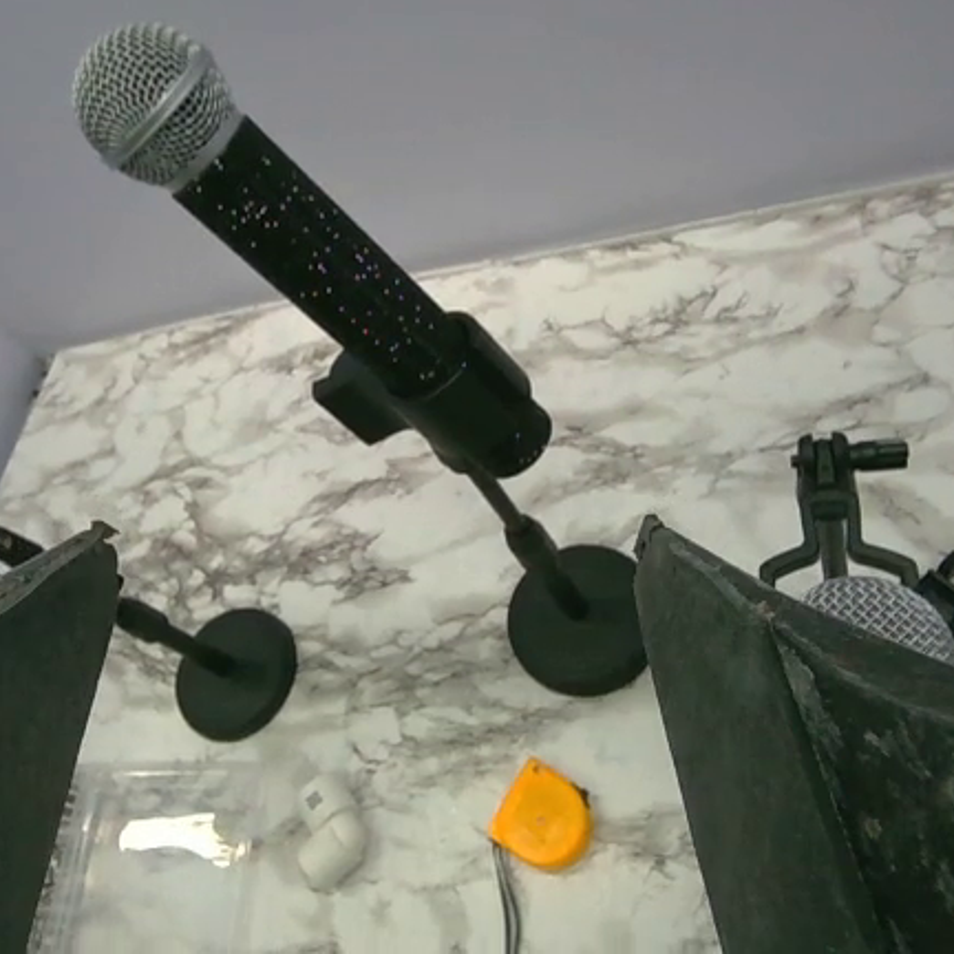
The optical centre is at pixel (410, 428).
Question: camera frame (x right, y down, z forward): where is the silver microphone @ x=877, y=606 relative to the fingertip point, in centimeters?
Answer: (15.0, 3.5, 11.5)

